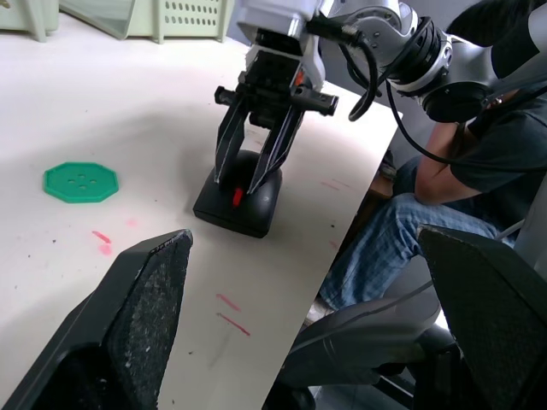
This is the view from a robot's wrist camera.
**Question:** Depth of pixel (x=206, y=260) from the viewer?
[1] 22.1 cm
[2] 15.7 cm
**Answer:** [1]

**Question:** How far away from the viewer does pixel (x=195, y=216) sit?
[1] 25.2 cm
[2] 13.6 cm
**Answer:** [1]

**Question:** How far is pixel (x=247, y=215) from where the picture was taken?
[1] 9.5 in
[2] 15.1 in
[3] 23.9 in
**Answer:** [1]

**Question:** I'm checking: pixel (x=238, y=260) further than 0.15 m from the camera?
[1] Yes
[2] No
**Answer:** [1]

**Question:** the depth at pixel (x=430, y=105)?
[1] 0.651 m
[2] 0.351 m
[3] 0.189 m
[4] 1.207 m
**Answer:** [2]

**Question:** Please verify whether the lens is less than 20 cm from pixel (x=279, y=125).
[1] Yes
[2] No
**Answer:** [2]

